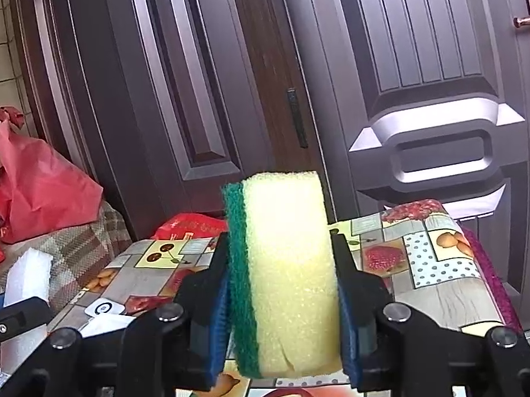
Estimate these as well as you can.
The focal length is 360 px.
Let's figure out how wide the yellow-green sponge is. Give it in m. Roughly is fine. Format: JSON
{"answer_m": 0.02}
